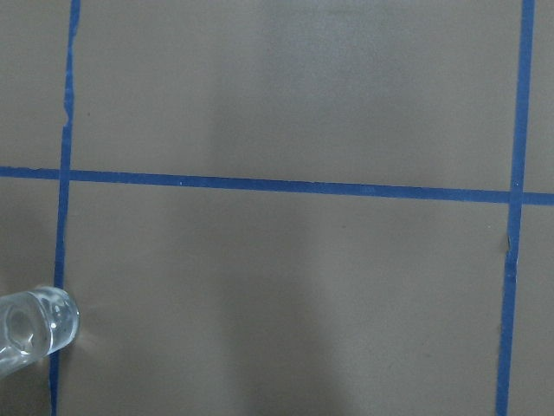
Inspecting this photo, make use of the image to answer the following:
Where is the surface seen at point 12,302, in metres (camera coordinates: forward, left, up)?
(0.322, 0.215, -0.078)

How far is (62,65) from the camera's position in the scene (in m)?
0.376

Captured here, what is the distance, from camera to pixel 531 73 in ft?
1.084

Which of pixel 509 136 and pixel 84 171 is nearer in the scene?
pixel 509 136

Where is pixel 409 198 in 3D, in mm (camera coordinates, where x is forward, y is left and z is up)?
(342, -112, 7)

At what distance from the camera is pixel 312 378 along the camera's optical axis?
0.352 m

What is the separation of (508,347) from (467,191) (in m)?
0.136

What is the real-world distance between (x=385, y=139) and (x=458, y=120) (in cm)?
6.2

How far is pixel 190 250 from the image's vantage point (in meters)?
0.363

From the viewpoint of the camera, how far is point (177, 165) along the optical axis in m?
0.364

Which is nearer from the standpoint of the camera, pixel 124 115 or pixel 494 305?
pixel 494 305

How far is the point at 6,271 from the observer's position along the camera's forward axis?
38.4 cm

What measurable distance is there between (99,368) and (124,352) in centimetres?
2.9

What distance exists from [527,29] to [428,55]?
0.082 metres

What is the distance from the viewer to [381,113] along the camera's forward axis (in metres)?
0.344

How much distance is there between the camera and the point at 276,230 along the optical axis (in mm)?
355

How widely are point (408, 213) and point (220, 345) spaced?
0.666 feet

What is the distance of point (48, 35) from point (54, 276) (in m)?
0.227

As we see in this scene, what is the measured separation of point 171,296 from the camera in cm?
36.6

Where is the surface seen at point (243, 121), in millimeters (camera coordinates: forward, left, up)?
(357, 31, 76)
